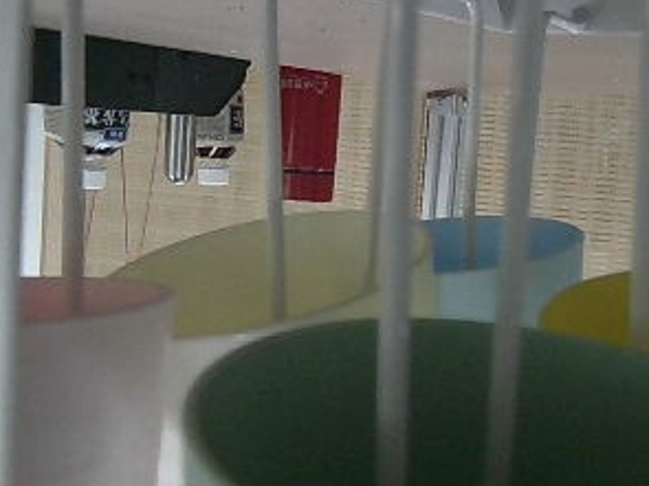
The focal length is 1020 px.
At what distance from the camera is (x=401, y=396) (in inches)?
5.92

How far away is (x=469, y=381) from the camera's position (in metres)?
0.168

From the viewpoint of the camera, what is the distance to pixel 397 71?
13.3 centimetres

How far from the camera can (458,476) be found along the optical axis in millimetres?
170

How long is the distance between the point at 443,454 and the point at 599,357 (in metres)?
0.030

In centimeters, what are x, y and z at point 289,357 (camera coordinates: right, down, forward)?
(-0.5, 1.7, 15.6)

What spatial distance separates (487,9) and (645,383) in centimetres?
17.4

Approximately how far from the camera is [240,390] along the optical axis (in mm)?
148

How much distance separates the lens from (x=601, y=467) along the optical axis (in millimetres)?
166

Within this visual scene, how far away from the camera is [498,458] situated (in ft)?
0.539

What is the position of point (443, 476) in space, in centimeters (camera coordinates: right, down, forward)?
(2.0, 3.9, 17.0)

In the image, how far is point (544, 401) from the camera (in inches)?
6.62

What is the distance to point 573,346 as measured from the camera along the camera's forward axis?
0.166 m

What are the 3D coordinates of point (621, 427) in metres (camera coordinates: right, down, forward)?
(0.048, 0.030, 0.164)
